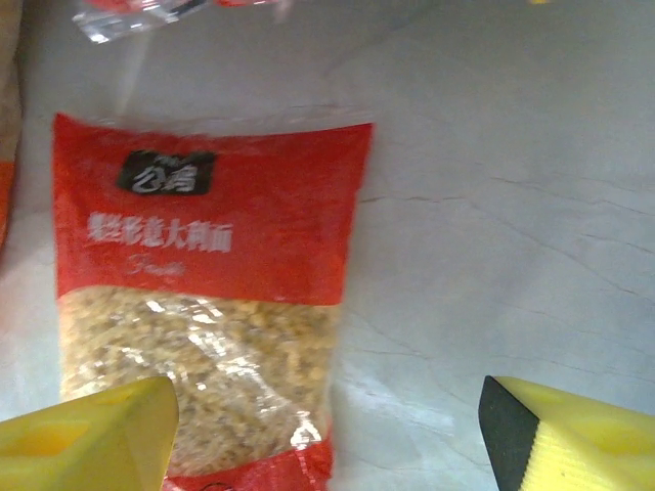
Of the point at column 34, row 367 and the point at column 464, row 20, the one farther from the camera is the point at column 34, row 367.
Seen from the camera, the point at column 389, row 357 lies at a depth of 21.7 cm.
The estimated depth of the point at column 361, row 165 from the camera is 19.3 cm.
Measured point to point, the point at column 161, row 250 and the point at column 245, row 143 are 6.5 cm apart.
